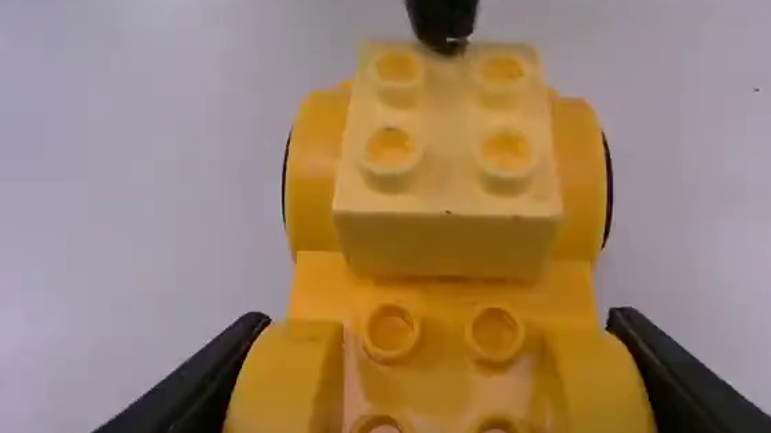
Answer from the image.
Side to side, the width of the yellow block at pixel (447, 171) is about 31 mm.
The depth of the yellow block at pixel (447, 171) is 77 mm.
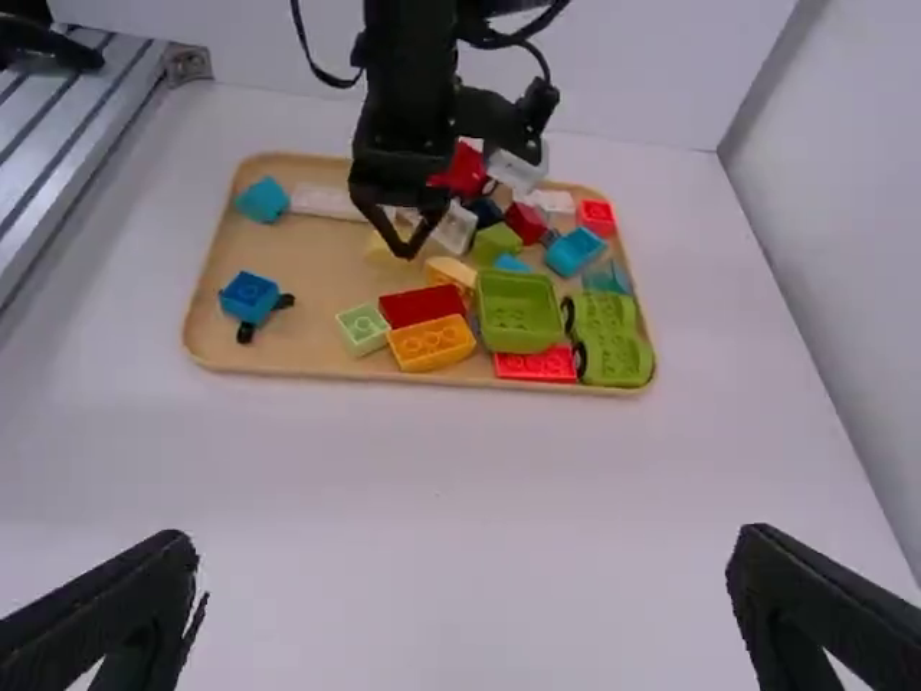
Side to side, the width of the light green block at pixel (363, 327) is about 36 mm.
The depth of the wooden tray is 501 mm.
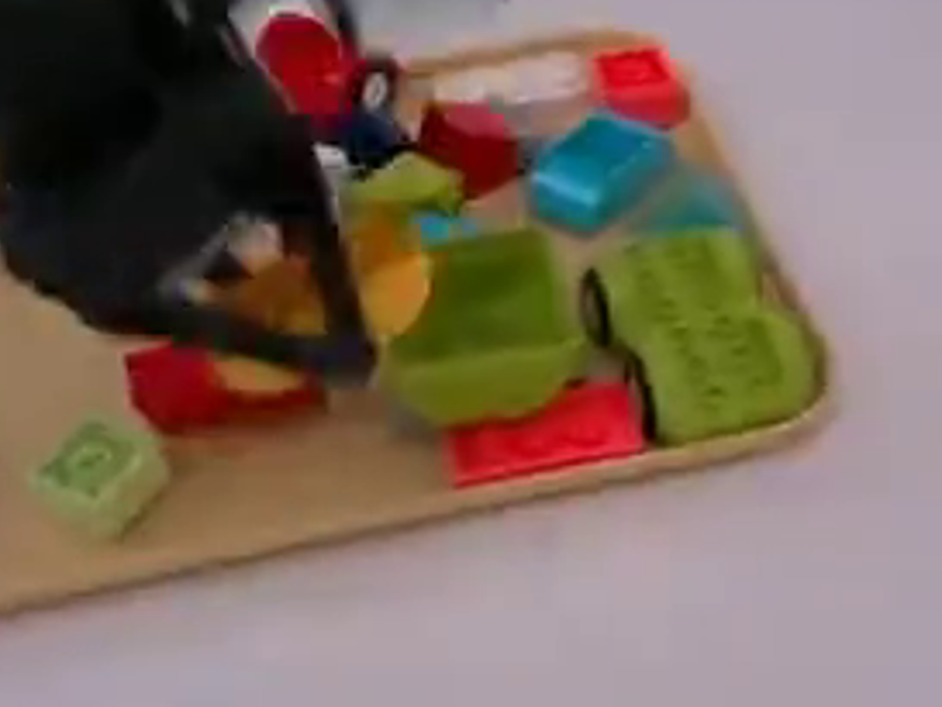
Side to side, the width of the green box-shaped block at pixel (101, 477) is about 39 mm.
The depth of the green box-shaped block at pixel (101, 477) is 439 mm.
